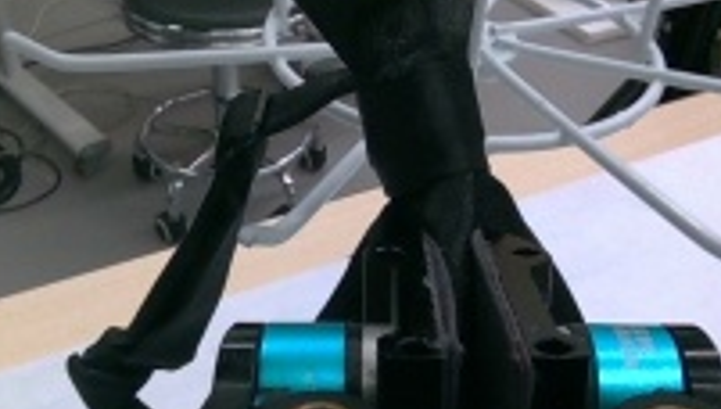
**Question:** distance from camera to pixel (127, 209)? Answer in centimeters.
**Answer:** Roughly 152.3 centimeters from the viewpoint.

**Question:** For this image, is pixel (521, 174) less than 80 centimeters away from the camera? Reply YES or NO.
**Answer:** YES.

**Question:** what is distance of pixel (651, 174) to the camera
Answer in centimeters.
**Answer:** Maybe 52.6 centimeters.

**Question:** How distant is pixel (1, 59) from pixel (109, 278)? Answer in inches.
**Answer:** Close to 59.8 inches.

